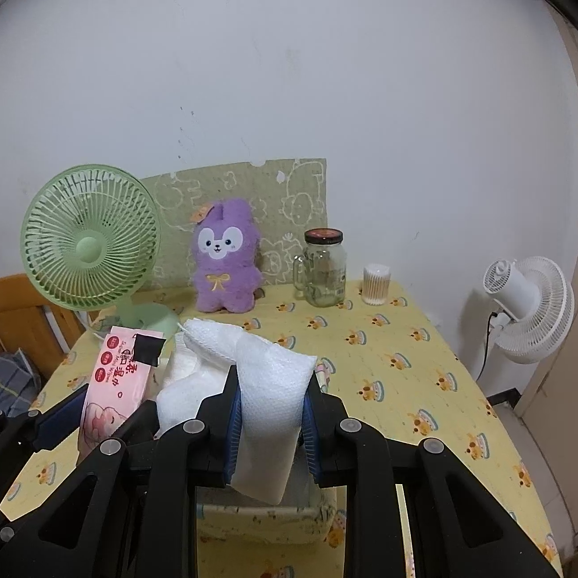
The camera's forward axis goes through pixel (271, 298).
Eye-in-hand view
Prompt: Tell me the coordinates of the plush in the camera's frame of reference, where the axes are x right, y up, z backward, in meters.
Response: (-0.081, 0.077, -0.497)

